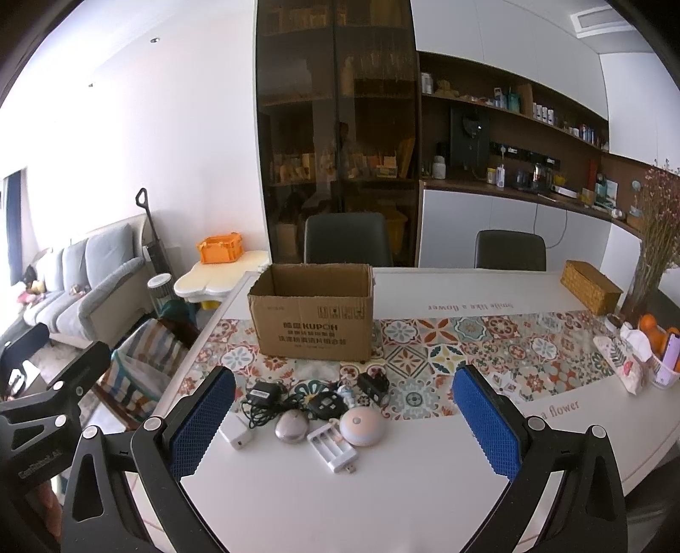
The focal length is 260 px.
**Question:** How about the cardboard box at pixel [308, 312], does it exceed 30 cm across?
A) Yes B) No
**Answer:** B)

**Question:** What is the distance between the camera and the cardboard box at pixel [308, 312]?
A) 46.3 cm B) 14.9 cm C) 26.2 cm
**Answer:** A)

